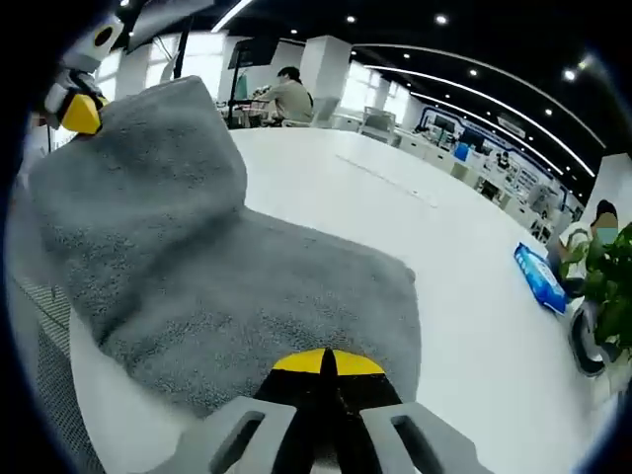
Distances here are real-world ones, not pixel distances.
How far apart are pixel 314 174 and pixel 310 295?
11.26 inches

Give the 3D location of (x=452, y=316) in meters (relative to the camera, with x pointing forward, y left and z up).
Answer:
(0.172, -0.126, -0.064)

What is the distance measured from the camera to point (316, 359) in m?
0.090

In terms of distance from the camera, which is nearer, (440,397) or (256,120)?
(440,397)

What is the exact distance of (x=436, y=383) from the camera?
11.7cm

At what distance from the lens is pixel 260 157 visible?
1.337 feet

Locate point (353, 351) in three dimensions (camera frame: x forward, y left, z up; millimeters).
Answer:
(120, -18, -62)

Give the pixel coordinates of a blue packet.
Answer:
(539, 277)

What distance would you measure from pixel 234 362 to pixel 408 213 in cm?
32.2

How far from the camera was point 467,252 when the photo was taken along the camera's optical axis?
0.908 feet

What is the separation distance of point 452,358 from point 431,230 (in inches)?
8.42

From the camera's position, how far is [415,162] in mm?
771

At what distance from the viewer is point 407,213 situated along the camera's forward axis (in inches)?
12.80

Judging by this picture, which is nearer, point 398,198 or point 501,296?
point 501,296

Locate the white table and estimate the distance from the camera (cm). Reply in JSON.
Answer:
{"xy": [464, 248], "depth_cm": 28.6}

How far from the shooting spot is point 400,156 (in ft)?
2.558

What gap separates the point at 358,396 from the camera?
64 millimetres

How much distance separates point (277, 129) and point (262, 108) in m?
1.395

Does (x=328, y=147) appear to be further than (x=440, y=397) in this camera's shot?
Yes
